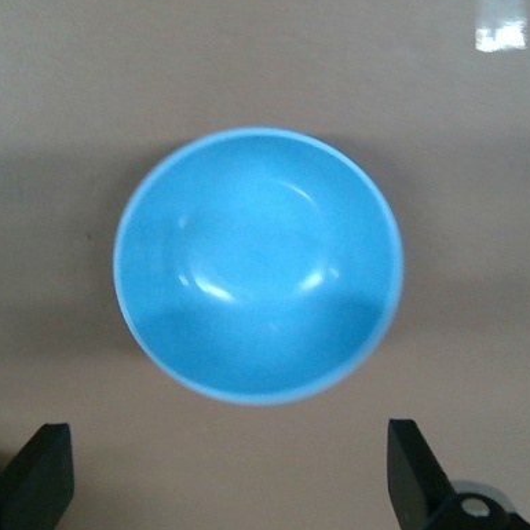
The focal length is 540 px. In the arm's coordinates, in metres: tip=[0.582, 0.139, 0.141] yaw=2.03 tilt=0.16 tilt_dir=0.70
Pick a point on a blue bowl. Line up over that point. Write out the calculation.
Blue bowl: at (259, 251)
Spot straight below the gripper: (237, 283)
Offset right in the image ≈ 0.012 m
Offset up in the image ≈ 0.018 m
Image right, in the arm's axes = (cos(yaw), sin(yaw)) = (cos(2.03), sin(2.03)) = (-0.443, 0.896)
Image up, in the arm's axes = (-sin(yaw), cos(yaw)) = (-0.896, -0.443)
Move = offset right * image right + offset up * image up = 0.012 * (-0.443, 0.896) + 0.018 * (-0.896, -0.443) = (-0.021, 0.003) m
Goal = tip + move = (0.582, 0.139) + (-0.021, 0.003) = (0.561, 0.142) m
Distance to move = sqrt((-0.021)^2 + 0.003^2) = 0.021 m
Lined up before moving (within 0.02 m)? 0.021 >= 0.02, so no
